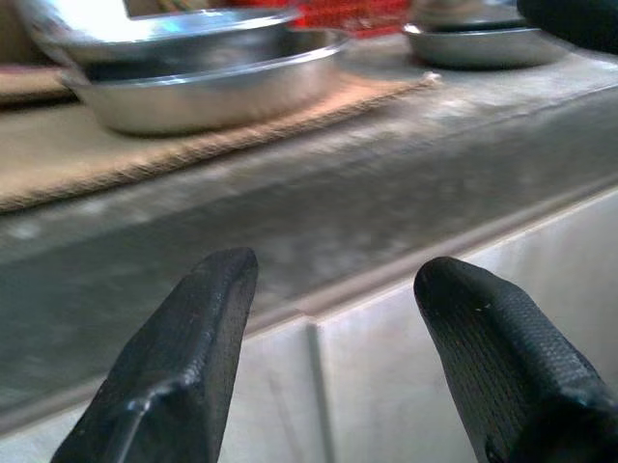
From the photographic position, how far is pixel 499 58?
297mm

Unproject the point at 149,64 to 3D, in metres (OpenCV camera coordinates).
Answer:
(-0.082, -0.086, 0.195)

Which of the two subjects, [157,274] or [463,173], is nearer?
[157,274]

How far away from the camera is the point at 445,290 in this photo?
8.9 cm

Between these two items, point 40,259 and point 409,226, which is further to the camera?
point 409,226

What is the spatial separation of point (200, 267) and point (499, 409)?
63 millimetres

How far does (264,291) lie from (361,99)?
0.12m

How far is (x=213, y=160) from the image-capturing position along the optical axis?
0.19m

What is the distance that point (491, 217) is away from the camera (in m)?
0.26

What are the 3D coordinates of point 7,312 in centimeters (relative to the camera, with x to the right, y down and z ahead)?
(-12.1, 3.0, 15.4)

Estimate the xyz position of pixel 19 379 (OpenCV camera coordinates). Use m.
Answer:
(-0.128, 0.062, 0.171)

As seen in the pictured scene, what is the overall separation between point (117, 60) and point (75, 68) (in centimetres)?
3.5

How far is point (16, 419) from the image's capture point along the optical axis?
181 millimetres

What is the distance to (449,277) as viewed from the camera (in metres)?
0.09

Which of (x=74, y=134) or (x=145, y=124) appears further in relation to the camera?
(x=74, y=134)

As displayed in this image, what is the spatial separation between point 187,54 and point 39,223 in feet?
0.35

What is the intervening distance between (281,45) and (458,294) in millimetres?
198

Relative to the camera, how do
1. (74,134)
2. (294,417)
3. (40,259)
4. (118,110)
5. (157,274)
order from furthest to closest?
(294,417)
(74,134)
(118,110)
(157,274)
(40,259)

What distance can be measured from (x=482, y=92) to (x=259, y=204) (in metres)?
0.18

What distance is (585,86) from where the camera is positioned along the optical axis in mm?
254

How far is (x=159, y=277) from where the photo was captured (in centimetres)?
17.6

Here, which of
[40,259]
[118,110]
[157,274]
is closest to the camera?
[40,259]

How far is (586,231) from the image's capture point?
1.071 ft
